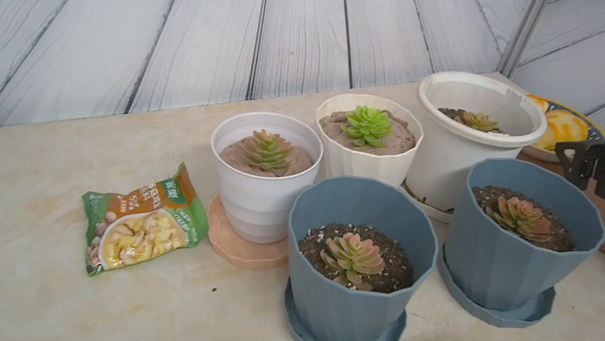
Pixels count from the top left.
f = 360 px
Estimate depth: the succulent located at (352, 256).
350 millimeters

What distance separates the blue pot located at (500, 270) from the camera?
373 millimeters

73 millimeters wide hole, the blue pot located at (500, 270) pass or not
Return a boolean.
false

